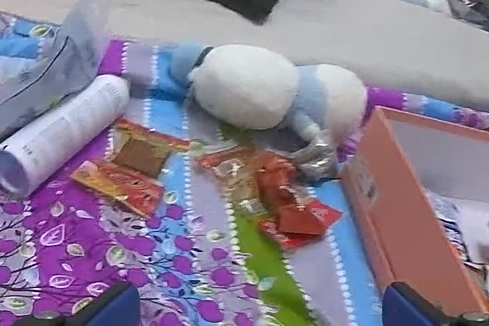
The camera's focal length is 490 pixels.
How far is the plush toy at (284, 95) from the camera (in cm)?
64.4
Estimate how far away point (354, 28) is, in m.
0.953
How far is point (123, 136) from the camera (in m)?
0.573
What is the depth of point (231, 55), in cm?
60.8
